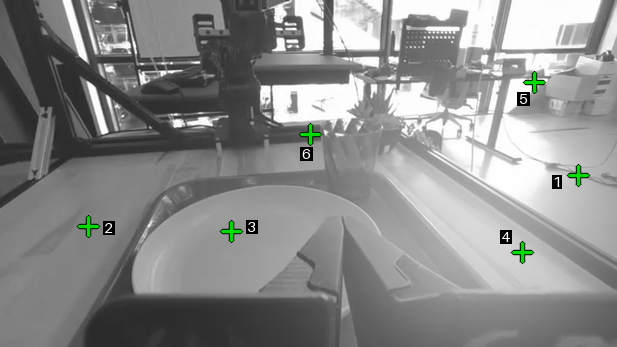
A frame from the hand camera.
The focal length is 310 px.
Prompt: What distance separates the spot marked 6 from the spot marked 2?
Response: 49.0 cm

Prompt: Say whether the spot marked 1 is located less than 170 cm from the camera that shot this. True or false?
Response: false

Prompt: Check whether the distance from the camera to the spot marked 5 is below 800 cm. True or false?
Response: true

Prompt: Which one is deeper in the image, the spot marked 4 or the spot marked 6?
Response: the spot marked 6

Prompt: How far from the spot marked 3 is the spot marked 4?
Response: 35.9 cm

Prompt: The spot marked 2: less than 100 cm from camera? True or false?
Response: true

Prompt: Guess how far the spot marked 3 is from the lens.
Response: 40.5 cm

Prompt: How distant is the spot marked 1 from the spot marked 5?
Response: 225.5 cm

